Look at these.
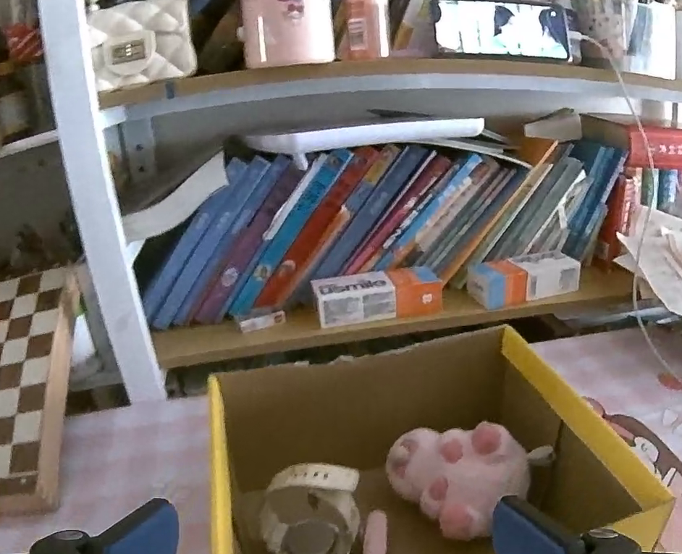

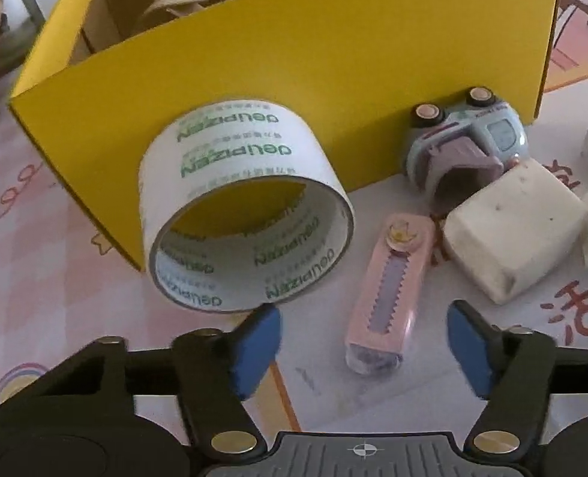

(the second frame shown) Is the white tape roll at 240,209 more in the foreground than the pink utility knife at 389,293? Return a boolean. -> false
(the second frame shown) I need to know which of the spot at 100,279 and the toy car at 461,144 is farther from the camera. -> That would be the spot at 100,279.
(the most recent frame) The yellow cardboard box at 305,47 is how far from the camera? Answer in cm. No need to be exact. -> The camera is 15 centimetres from the yellow cardboard box at 305,47.
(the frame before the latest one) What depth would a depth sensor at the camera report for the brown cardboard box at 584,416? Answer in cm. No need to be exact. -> Maybe 31 centimetres.
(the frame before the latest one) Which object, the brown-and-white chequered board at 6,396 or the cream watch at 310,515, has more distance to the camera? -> I think the brown-and-white chequered board.
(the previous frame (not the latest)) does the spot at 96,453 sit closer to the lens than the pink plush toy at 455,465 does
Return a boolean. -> false
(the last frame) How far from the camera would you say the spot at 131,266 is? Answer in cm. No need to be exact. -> Approximately 23 centimetres.
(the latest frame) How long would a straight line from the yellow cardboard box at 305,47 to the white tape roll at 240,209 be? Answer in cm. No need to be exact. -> My estimate is 9 centimetres.
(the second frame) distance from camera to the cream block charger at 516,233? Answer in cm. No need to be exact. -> About 16 centimetres.
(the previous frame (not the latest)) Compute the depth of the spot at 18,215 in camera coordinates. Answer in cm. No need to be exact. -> It's roughly 73 centimetres from the lens.
